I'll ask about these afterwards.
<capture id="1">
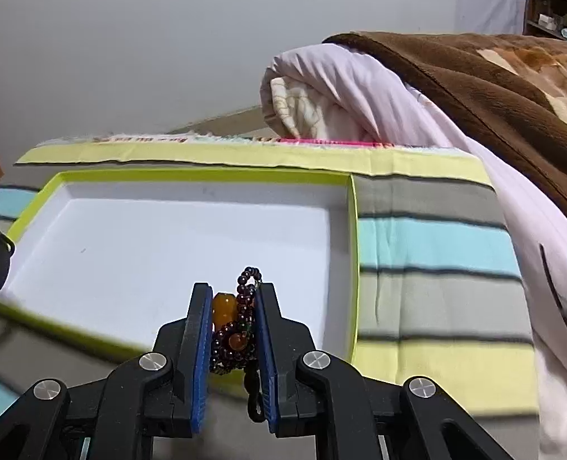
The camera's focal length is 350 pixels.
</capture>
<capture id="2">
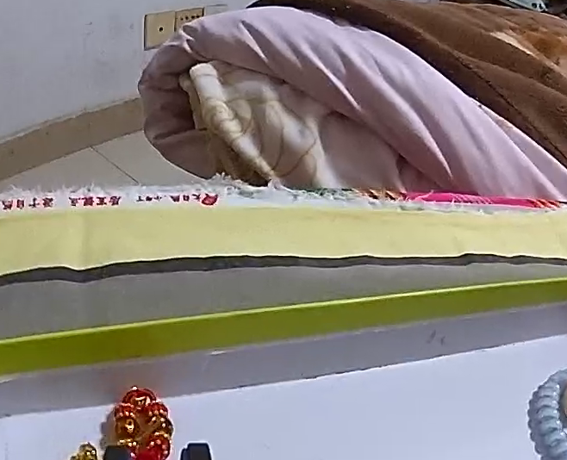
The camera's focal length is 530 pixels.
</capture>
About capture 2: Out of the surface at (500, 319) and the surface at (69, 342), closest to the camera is the surface at (69, 342).
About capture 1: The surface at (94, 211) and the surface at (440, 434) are 32 centimetres apart.
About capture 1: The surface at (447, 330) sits 19 centimetres from the camera.
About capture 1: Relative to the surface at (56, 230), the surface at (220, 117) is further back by 100 centimetres.
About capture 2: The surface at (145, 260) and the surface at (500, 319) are 14 centimetres apart.
